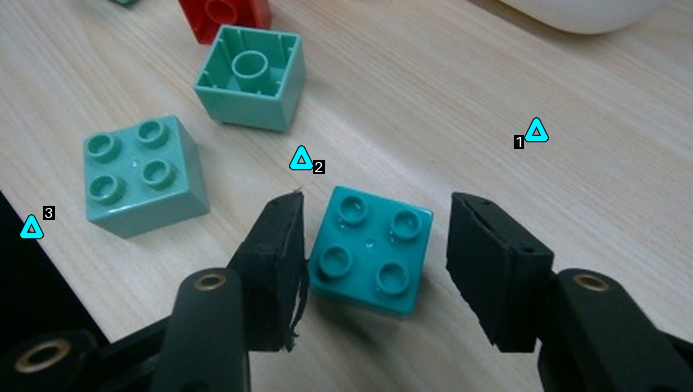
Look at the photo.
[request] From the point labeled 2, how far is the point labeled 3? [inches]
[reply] 3.9
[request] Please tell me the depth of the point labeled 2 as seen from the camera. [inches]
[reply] 5.4
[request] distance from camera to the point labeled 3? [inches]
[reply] 5.0
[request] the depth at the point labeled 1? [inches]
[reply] 5.6
